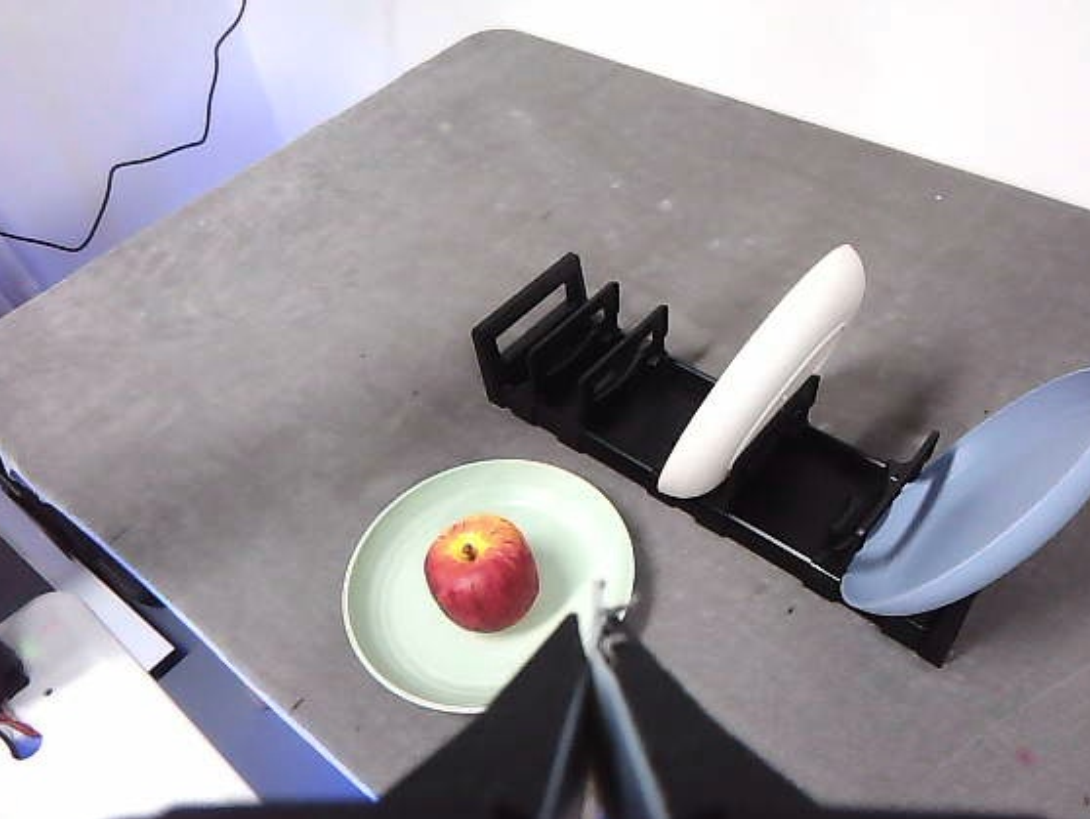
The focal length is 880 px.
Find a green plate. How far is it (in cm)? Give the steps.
Location: (442, 665)
Edges: (362, 662), (595, 488)
Size in the image = sqrt((595 - 362)^2 + (662 - 488)^2) = 291 px
Physical size: about 19.9 cm
Distance = focal length * physical size / size in the image = 880 * 19.9 / 291 = 60.2 cm
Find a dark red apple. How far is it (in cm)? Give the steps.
Location: (481, 567)
Edges: (456, 522), (508, 625)
Size in the image = sqrt((508 - 456)^2 + (625 - 522)^2) = 115 px
Physical size: about 7.5 cm
Distance = focal length * physical size / size in the image = 880 * 7.5 / 115 = 57.4 cm
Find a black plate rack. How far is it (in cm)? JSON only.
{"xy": [801, 499], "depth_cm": 63.7}
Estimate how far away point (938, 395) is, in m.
0.692
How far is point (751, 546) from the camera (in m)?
0.617
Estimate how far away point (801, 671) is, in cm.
56.2
